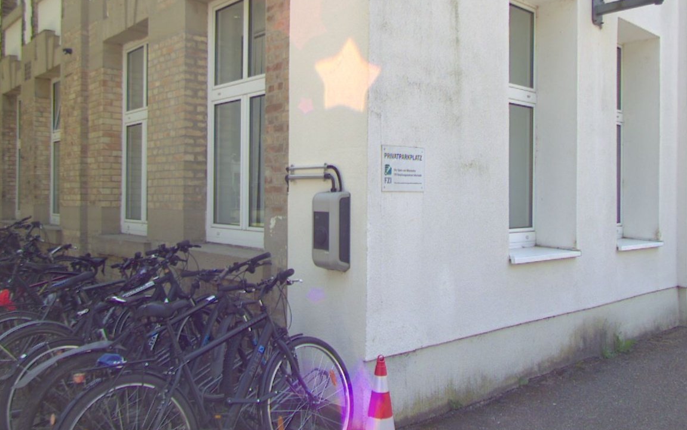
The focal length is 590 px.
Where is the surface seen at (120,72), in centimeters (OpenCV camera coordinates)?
(-279, -170, 719)

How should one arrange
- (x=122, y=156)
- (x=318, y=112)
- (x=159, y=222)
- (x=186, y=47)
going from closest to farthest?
(x=318, y=112) → (x=186, y=47) → (x=159, y=222) → (x=122, y=156)

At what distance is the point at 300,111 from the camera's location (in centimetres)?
414

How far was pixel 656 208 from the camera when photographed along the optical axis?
23.0ft

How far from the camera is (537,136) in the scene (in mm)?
5821

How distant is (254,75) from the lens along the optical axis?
5.14m

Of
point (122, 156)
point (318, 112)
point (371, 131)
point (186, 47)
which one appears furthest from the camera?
point (122, 156)

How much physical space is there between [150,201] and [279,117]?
2.27 meters

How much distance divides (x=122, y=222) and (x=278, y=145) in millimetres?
3658

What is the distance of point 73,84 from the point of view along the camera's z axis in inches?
296

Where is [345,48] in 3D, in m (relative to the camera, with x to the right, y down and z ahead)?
(0.01, -1.03, 3.79)

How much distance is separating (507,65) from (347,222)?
8.48 feet

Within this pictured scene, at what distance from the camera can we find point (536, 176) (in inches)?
230

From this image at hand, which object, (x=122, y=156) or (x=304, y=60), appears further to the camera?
(x=122, y=156)

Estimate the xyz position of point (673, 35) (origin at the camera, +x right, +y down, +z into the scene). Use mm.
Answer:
(3854, -2029, 7139)

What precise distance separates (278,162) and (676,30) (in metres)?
5.46

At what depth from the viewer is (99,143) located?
7154mm

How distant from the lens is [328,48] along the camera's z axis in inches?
154

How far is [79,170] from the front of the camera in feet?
24.2

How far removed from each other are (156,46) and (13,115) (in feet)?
21.3

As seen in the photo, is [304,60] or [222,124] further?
[222,124]

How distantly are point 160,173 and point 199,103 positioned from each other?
2.73 feet
